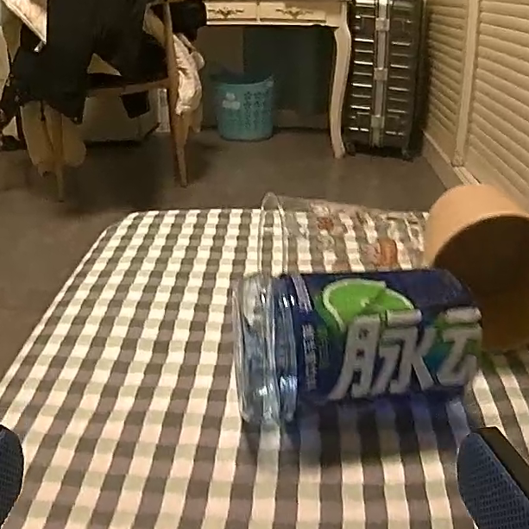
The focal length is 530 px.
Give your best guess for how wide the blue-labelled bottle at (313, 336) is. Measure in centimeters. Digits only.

5.7

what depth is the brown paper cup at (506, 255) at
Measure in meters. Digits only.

0.298

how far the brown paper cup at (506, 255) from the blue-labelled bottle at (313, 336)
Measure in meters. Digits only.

0.161

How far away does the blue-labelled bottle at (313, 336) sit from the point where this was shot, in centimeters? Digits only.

21.7

